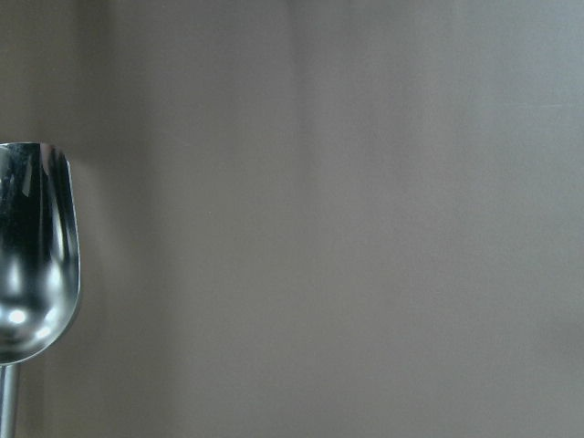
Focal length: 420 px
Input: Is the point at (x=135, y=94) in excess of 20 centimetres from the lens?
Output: yes
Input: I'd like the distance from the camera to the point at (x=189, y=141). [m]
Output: 0.305 metres
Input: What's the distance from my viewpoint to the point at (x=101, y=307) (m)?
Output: 0.311 metres
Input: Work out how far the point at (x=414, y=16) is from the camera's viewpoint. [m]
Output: 0.306 metres
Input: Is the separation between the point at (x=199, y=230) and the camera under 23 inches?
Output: yes
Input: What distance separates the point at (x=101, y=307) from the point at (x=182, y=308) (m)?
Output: 0.058 metres
